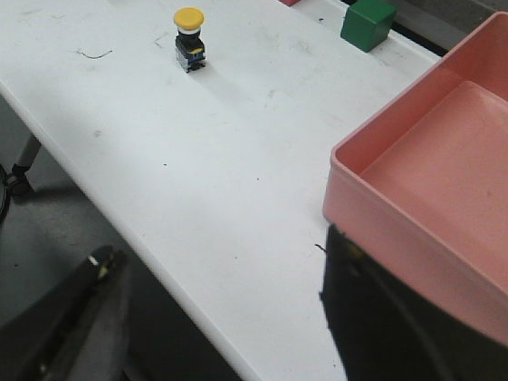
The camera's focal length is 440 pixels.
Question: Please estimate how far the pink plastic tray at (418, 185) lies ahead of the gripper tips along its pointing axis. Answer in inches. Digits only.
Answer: 13.7

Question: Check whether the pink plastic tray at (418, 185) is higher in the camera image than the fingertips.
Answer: yes

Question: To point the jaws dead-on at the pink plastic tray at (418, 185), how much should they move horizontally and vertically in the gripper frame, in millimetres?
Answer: right by 215, down by 133

